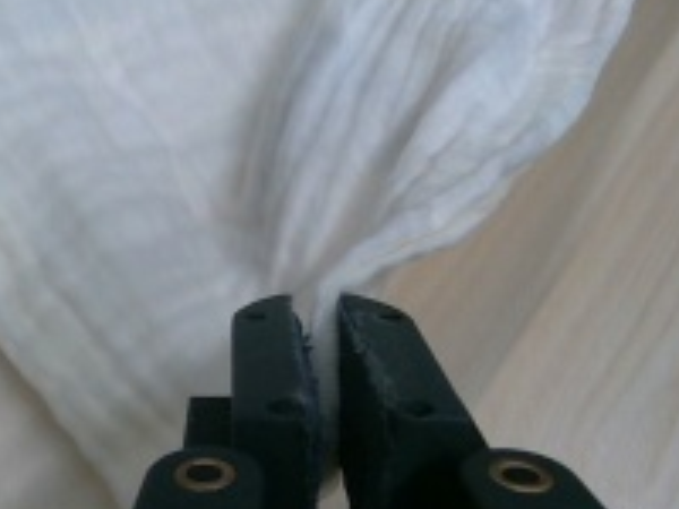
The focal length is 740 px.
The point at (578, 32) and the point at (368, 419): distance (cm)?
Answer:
16.3 centimeters
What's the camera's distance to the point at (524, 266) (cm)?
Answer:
18.8 centimeters
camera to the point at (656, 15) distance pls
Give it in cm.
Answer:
25.6 centimeters
